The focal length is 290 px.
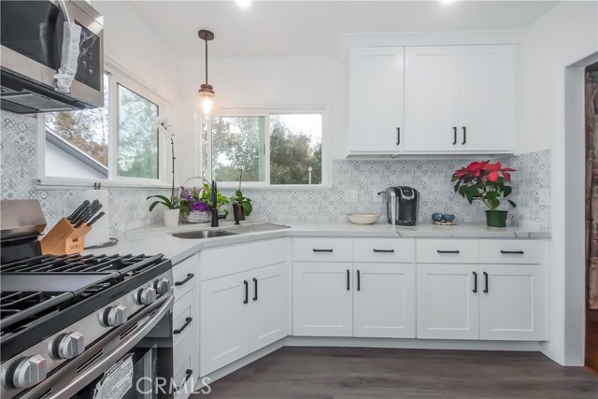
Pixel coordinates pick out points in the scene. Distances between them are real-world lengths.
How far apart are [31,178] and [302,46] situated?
2.16m

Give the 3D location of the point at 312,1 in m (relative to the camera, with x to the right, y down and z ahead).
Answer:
(0.09, -1.34, 1.97)

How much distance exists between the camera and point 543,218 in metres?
2.14

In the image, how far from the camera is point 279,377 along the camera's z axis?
1890 mm

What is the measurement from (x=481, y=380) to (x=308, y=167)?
2.07m

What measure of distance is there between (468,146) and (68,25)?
2.59m

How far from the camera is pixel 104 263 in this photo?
1.03 meters

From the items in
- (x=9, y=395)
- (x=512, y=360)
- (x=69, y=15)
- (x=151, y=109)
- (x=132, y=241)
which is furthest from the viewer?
(x=151, y=109)

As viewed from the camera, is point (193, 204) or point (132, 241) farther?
point (193, 204)

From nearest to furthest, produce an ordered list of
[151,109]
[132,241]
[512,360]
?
1. [132,241]
2. [512,360]
3. [151,109]

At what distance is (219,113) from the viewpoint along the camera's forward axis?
2836 mm

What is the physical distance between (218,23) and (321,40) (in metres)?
0.85

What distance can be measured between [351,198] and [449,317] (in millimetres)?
1226

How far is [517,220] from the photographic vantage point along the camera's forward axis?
2451 mm

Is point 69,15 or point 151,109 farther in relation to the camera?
point 151,109

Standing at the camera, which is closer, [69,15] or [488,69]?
[69,15]

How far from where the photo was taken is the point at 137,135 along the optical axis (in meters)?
2.29

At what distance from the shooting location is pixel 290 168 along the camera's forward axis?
9.41ft

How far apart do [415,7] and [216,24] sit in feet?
4.82

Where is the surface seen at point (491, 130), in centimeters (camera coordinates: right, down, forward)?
(157, -56, 238)

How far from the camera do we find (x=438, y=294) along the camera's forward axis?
2.15 metres

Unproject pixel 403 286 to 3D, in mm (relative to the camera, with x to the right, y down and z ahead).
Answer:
(773, 645, 2164)

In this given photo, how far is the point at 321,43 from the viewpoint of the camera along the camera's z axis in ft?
8.26
